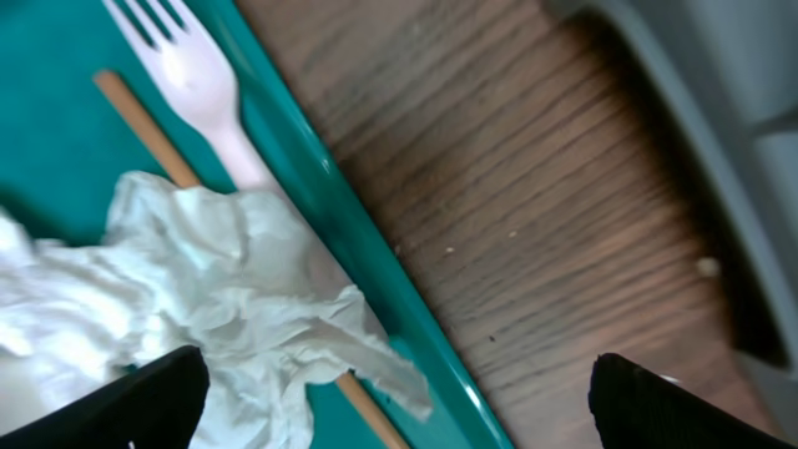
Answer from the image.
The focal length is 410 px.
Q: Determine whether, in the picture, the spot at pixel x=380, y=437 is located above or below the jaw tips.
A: The spot at pixel x=380, y=437 appears below the jaw tips in the picture.
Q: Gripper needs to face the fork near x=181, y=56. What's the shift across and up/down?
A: Lining the jaws up with the fork near x=181, y=56 requires a translation of 7.2 centimetres to the left and 6.4 centimetres up.
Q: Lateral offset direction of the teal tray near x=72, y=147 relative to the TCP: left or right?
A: For alignment with the teal tray, the direction of travel is left.
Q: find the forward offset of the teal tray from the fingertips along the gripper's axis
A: In the pointing direction, the distance still to close between the jaws and the teal tray is 7.1 centimetres.
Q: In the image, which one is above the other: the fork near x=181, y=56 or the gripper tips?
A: The fork near x=181, y=56 appears above the gripper tips in the image.
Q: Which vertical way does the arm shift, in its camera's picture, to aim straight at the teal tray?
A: In my own camera frame, to point at the teal tray I have to go up.
